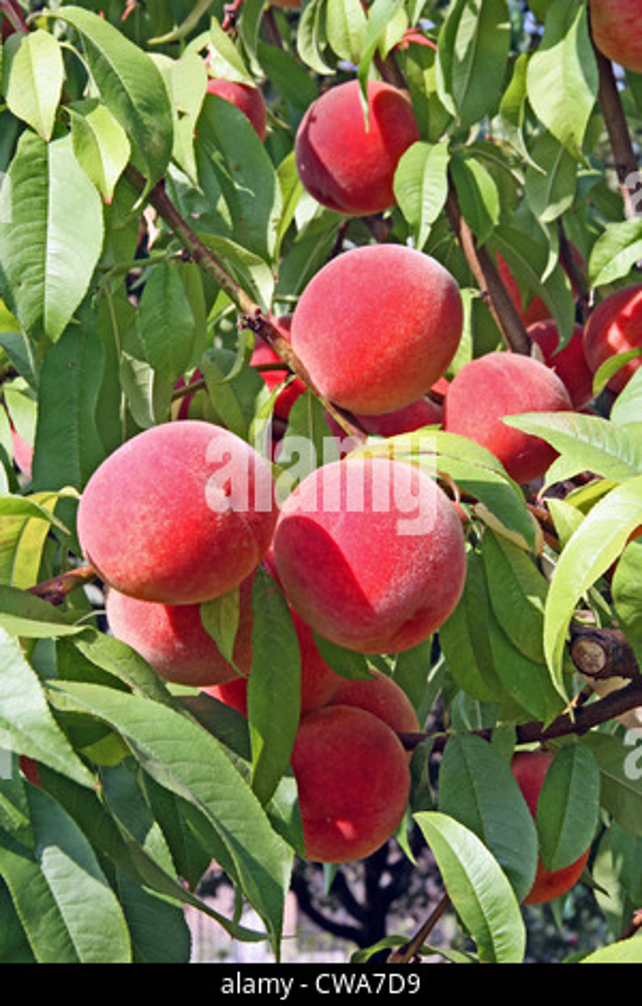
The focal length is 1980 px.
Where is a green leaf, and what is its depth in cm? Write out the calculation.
Position in the image: (197, 786)
Edges: (82, 683), (287, 885)
Size in pixels = √((287 − 82)² + (885 − 683)²) = 288 px
Physical size ≈ 9.6 cm
Depth = focal length × physical size ÷ size in pixels = 1980 × 9.6 ÷ 288 = 66.0 cm
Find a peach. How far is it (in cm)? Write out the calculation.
Position in the image: (178, 514)
Edges: (84, 551), (270, 478)
Size in pixels = √((270 − 84)² + (551 − 478)²) = 200 px
Physical size ≈ 7.6 cm
Depth = focal length × physical size ÷ size in pixels = 1980 × 7.6 ÷ 200 = 75.2 cm
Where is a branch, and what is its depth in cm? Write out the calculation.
Position in the image: (240, 298)
Edges: (129, 165), (362, 441)
Size in pixels = √((362 − 129)² + (441 − 165)²) = 361 px
Physical size ≈ 15.8 cm
Depth = focal length × physical size ÷ size in pixels = 1980 × 15.8 ÷ 361 = 86.7 cm
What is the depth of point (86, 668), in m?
0.73
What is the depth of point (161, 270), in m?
0.87
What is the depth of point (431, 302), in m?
0.89
